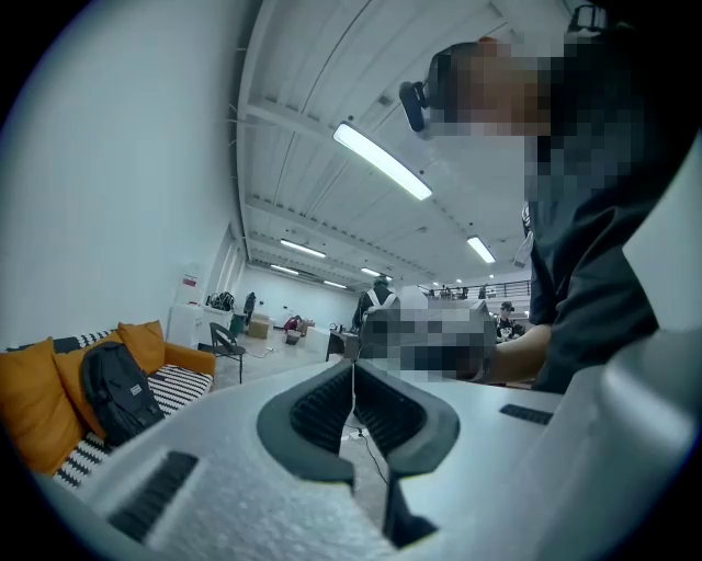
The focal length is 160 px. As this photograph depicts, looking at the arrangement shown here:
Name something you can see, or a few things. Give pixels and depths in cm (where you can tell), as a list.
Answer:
- backpack (119, 388)
- black chair (227, 342): 164.2 cm

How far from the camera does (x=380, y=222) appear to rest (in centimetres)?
287.1

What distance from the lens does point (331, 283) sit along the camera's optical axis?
16.633ft

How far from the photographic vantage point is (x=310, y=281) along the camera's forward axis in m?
5.011

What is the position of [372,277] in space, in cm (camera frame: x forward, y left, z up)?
(508.8, -62.7, 8.9)

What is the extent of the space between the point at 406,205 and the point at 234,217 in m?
3.064

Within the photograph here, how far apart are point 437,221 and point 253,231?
13.932ft

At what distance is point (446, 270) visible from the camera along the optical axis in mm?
4344

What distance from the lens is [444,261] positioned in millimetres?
3861

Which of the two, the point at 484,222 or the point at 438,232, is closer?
the point at 484,222

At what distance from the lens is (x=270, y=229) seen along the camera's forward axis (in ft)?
12.098

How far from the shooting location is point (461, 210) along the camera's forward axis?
6.926ft

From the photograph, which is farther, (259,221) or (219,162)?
(259,221)

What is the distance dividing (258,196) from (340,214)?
151.2 cm

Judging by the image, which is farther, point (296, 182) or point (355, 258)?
point (355, 258)

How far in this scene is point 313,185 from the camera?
2188 millimetres

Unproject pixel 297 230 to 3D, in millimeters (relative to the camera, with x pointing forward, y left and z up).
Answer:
(3574, 1236, 1141)

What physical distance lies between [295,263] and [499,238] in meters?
5.069
